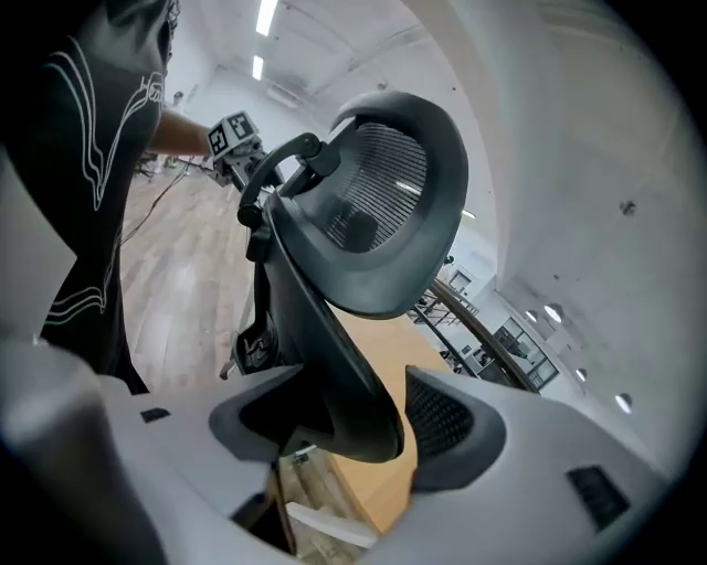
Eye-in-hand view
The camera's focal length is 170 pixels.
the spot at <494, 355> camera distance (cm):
68.8
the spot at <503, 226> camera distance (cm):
177.6
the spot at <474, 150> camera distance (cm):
241.0
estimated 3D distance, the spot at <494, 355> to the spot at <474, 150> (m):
3.959
